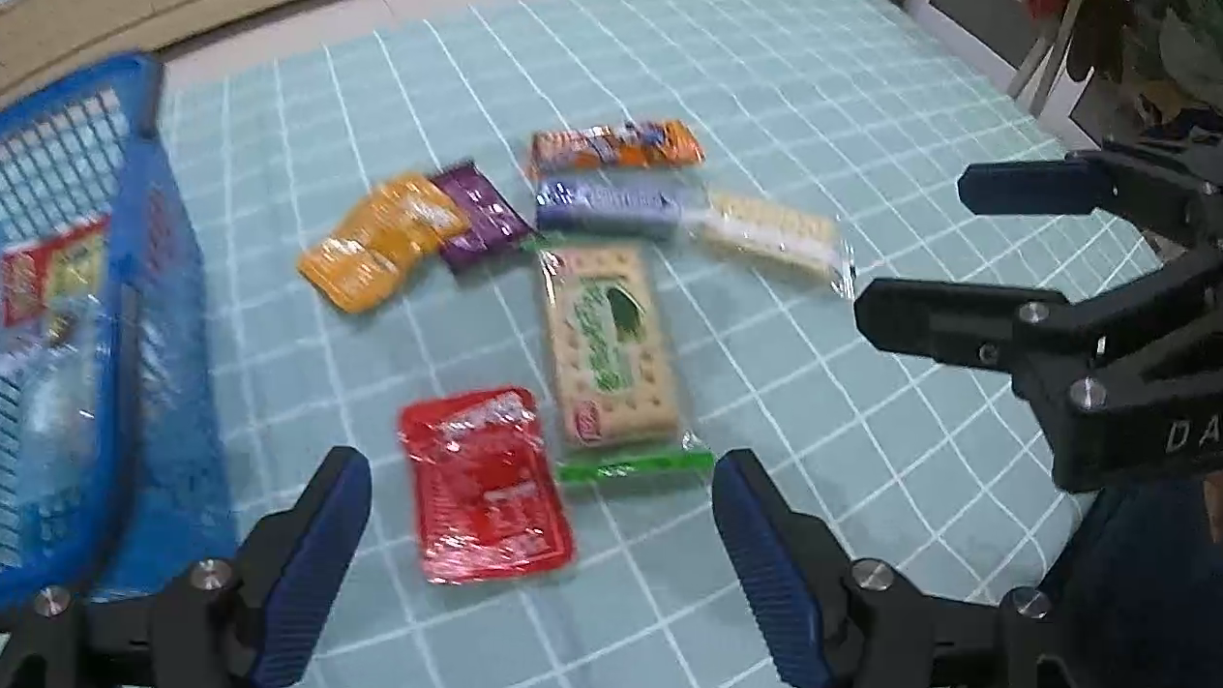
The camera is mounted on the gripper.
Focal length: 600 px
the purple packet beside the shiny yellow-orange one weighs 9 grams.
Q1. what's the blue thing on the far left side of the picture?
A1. basket

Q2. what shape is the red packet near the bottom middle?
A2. rectangle with rounded corners

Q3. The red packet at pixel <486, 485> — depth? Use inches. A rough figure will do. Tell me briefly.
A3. 9 in.

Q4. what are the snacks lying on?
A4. they're on a light blue-green surface with a white grid pattern.

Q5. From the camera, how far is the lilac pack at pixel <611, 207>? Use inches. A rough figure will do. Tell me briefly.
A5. Depth: 13 in.

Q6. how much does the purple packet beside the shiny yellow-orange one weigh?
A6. it weighs 9 grams.

